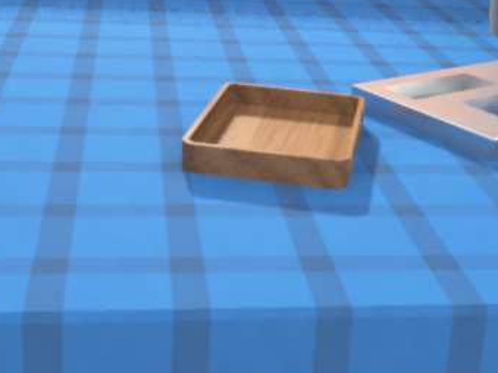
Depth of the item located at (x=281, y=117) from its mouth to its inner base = 8mm
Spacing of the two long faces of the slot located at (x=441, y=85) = 19mm
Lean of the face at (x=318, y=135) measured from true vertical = 90°
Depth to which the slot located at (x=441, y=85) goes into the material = 7mm
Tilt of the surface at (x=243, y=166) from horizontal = 90°
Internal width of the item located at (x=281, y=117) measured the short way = 51mm
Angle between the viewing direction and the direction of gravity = 68°
